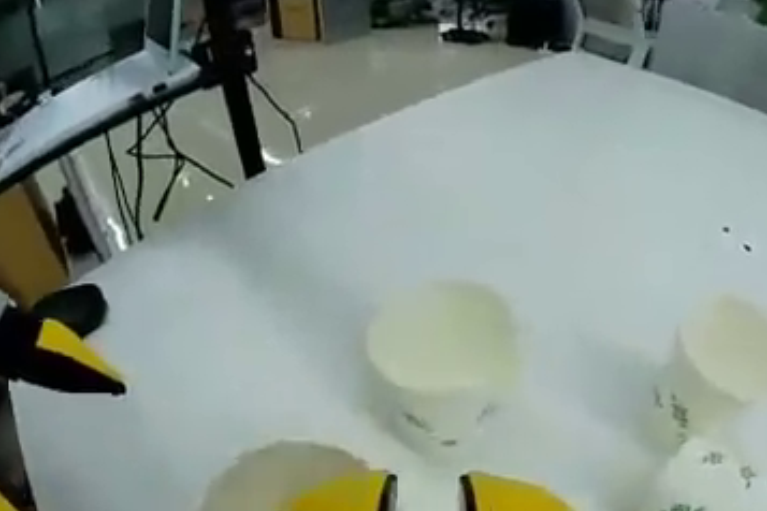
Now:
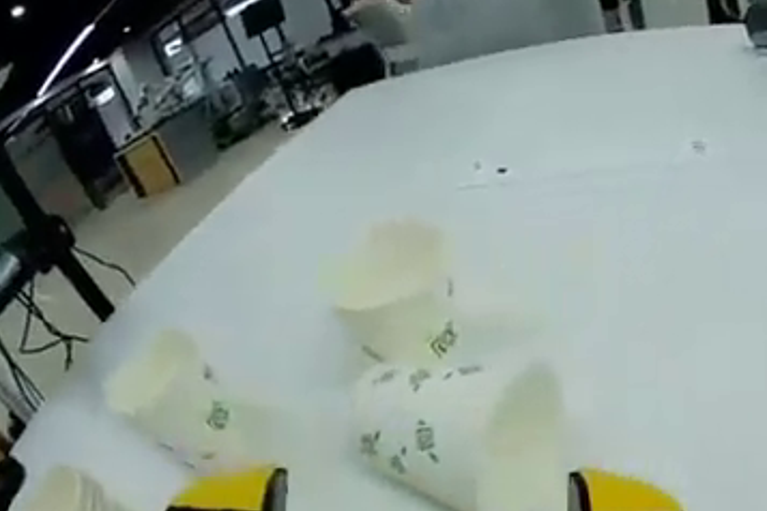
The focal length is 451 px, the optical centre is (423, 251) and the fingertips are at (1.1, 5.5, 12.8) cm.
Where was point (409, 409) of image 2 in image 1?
[737, 500]
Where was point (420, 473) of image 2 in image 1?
out of view
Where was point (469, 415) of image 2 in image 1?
out of view
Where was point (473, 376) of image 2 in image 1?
out of view
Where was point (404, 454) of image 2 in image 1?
out of view
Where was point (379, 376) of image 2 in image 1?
[705, 454]
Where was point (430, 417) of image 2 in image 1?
out of view
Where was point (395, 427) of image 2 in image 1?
out of view
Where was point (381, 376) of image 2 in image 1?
[707, 455]
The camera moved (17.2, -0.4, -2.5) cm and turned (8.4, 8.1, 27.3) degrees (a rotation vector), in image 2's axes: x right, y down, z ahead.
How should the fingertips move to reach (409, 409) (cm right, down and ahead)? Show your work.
In image 1: (737, 500)
Lens distortion: too large to triangulate
Depth by eye ≈ 17.8 cm
Right of the camera ≈ -0.6 cm
Down from the camera ≈ 6.5 cm
Offset = (right, down, depth) − fingertips = (-0.6, 6.5, 17.8) − (1.1, 5.5, 12.8) = (-1.7, 1.0, 5.0) cm
Between the fingers? no
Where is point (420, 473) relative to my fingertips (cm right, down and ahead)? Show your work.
In image 1: out of view, so can't triangulate
Depth by eye ≈ 16.5 cm
Right of the camera ≈ -0.1 cm
Down from the camera ≈ 8.9 cm
Offset = (right, down, depth) − fingertips = (-0.1, 8.9, 16.5) − (1.1, 5.5, 12.8) = (-1.2, 3.4, 3.7) cm
Between the fingers? no
